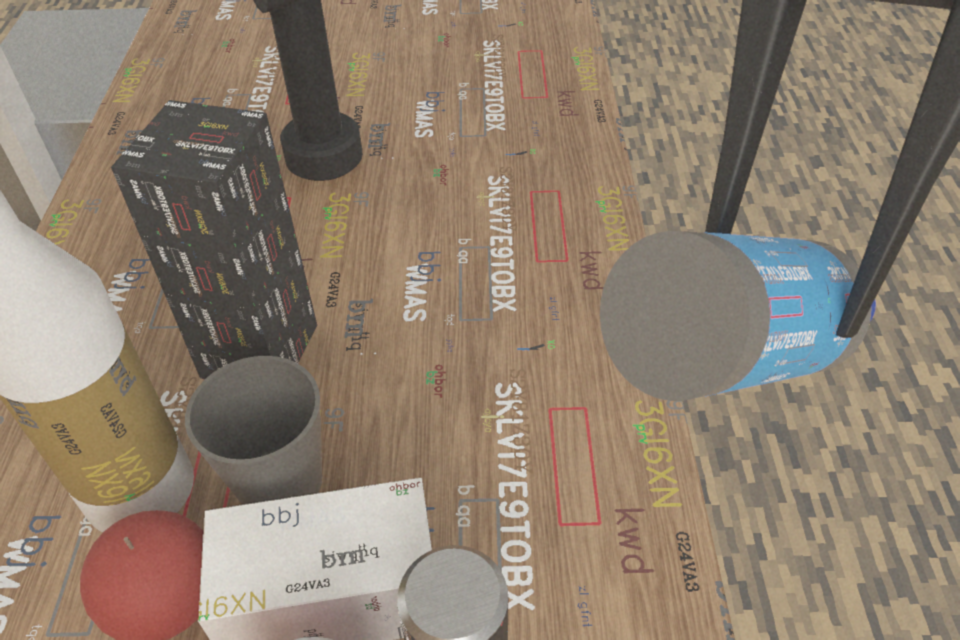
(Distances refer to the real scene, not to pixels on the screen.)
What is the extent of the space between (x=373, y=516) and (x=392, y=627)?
2.72 inches

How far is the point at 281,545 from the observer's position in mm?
489

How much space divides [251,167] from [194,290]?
10.1 centimetres

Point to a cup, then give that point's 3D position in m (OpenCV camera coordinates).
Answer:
[259, 425], at (-0.155, 0.074, 0.594)

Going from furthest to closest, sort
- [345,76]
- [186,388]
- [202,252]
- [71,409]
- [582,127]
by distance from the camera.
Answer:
[345,76] → [582,127] → [186,388] → [202,252] → [71,409]

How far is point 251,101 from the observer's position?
0.925 metres

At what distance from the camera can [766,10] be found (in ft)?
1.105

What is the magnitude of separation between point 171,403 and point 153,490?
4.26 inches

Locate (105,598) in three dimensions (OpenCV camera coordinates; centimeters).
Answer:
(-21.1, 15.7, 47.7)

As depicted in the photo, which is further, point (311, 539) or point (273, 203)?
point (273, 203)

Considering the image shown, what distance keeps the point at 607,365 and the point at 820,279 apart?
34.9 cm

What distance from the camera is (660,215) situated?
1874mm

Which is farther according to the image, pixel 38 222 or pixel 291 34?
pixel 38 222

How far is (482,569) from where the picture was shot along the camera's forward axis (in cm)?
40.8

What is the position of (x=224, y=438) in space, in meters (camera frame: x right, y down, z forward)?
(-0.173, 0.080, 0.572)

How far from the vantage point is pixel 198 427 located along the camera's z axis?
538 mm

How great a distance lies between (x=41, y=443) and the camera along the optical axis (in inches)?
19.47

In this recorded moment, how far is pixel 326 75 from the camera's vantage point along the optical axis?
2.518 ft
